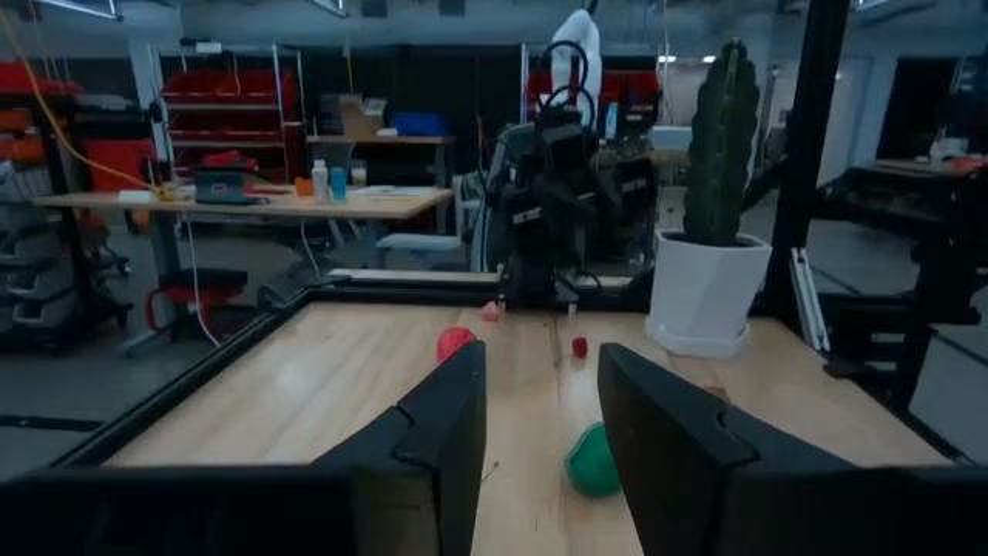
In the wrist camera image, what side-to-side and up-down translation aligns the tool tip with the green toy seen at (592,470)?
Right by 2.4in / down by 8.3in
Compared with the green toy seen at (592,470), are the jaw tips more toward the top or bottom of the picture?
Top
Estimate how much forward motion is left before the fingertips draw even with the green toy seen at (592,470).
8.4in
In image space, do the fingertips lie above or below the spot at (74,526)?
Above
